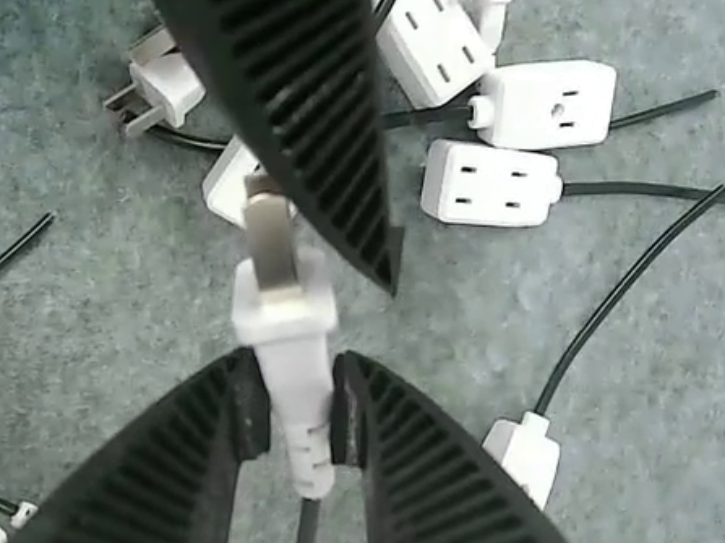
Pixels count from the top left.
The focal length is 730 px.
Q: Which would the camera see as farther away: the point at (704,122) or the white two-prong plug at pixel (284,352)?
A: The point at (704,122)
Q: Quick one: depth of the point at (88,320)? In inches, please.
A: 10 inches
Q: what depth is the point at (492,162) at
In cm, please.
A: 28 centimeters
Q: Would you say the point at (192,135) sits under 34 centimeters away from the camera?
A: Yes
